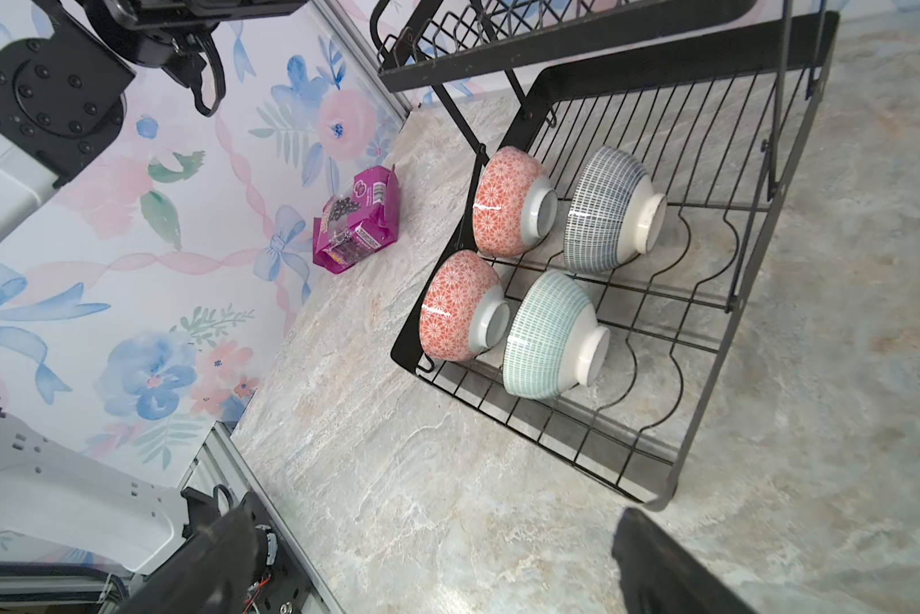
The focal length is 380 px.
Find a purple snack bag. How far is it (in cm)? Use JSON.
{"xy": [357, 223], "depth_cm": 62.1}
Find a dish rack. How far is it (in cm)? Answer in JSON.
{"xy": [676, 102], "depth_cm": 43.5}
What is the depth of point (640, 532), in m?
0.089
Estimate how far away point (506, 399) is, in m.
0.409
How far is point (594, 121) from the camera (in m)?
0.487
